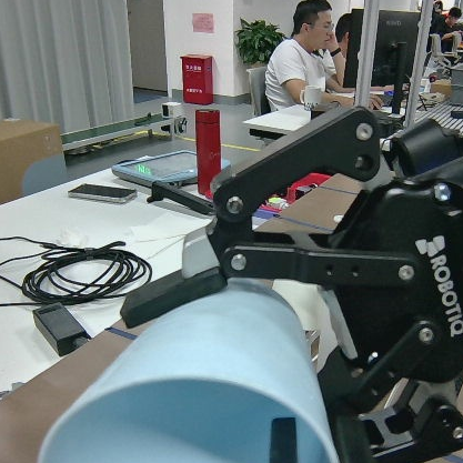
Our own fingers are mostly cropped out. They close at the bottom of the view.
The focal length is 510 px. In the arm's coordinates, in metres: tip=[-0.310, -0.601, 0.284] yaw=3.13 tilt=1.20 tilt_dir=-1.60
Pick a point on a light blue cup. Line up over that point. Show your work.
Light blue cup: at (174, 420)
Spot straight below the gripper: (324, 448)
Offset right in the picture ≈ -0.053 m
Offset up in the picture ≈ 0.028 m
Picture right, in the arm's axes = (cos(yaw), sin(yaw)) = (cos(3.13), sin(3.13)) = (-1.000, 0.012)
Picture up, in the arm's axes = (-sin(yaw), cos(yaw)) = (-0.012, -1.000)
Move = offset right × picture right + offset up × picture up = -0.053 × (-1.000, 0.012) + 0.028 × (-0.012, -1.000) = (0.053, -0.029) m
Target = tip + move = (-0.310, -0.601) + (0.053, -0.029) = (-0.257, -0.630) m
Distance to move = √(0.053² + (-0.029)²) = 0.060 m
Lined up already (within 0.02 m)? 0.060 ≥ 0.02, so no
